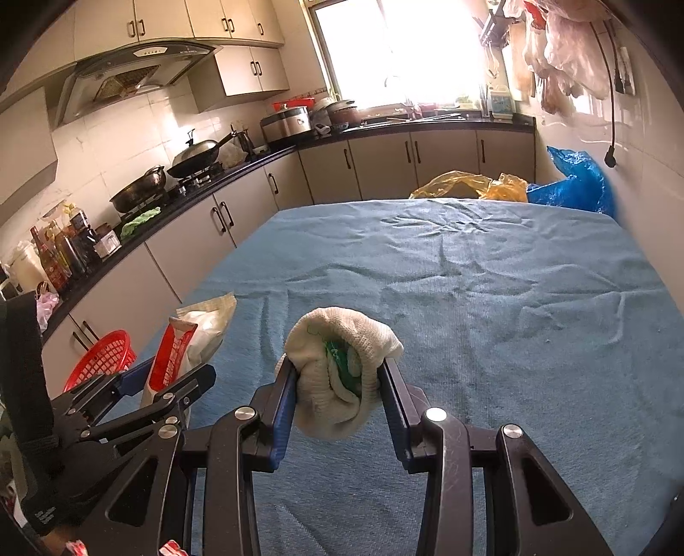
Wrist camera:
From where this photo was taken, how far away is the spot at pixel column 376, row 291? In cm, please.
~26.8 cm
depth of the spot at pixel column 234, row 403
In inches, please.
~7.7 in
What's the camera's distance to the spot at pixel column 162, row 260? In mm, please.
~830 mm
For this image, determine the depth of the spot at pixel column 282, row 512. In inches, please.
~4.7 in
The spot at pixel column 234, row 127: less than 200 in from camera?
Yes
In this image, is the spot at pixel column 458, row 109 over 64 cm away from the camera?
Yes
